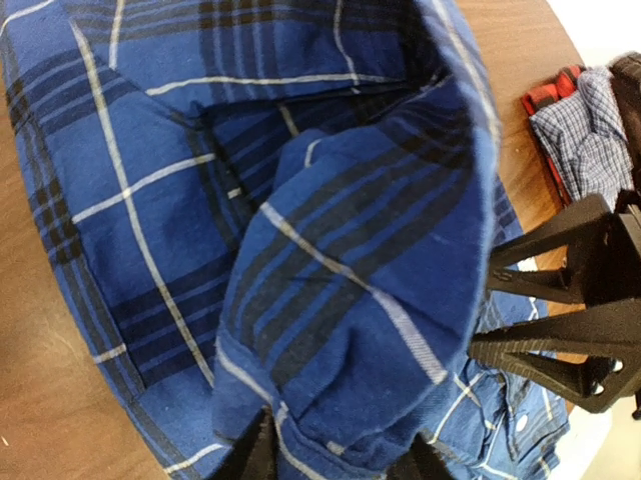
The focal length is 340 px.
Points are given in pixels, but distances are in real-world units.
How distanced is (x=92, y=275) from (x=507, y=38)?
402 mm

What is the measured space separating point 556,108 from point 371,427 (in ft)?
1.023

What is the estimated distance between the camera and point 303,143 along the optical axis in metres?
0.148

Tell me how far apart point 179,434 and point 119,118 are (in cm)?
14.7

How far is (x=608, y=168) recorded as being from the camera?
236mm

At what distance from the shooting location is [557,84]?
270 millimetres

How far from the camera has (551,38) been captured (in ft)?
1.055

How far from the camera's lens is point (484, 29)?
0.257 m

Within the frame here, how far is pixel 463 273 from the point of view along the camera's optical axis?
0.072 m

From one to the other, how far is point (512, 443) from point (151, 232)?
0.275 m

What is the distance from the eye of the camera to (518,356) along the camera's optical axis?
12.5 centimetres

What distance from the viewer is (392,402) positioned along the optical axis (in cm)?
7.0

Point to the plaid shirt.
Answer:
(341, 300)

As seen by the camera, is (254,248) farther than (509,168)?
No

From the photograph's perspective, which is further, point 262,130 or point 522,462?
point 522,462

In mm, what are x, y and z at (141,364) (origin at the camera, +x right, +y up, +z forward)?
(-82, -50, 126)

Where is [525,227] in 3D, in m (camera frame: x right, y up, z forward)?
(0.162, 0.018, 0.245)

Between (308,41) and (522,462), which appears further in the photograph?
(522,462)
